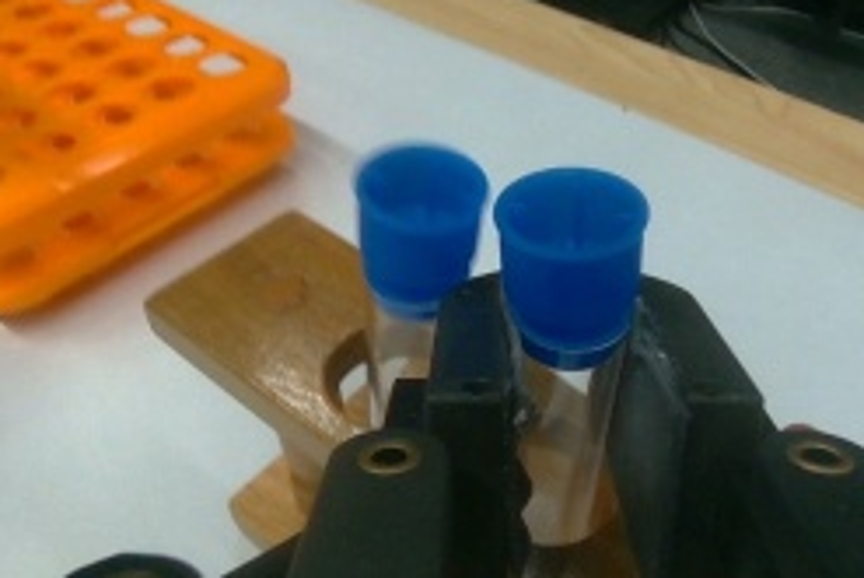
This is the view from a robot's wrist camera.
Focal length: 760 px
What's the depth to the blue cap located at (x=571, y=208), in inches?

The blue cap located at (x=571, y=208) sits about 3 in away.

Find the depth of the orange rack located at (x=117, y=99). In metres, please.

It's about 0.25 m away.

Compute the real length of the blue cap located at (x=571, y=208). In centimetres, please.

Roughly 2 cm at its longest.

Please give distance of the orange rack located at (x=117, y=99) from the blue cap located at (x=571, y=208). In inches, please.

My estimate is 9 in.

